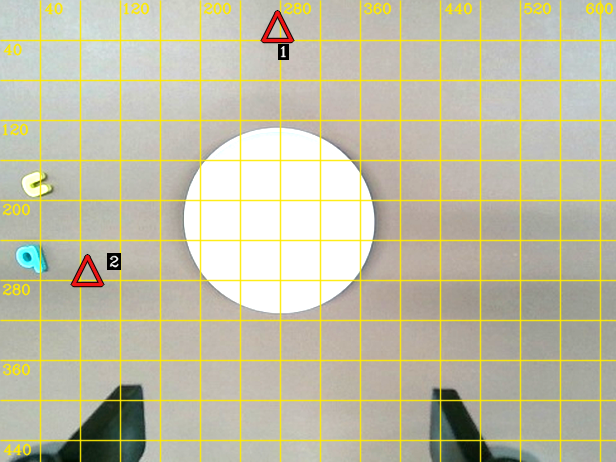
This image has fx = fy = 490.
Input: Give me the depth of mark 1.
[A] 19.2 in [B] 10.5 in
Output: [A]
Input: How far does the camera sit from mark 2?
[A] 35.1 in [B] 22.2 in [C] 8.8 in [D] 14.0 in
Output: [B]
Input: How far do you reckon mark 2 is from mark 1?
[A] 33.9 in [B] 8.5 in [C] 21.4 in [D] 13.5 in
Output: [D]
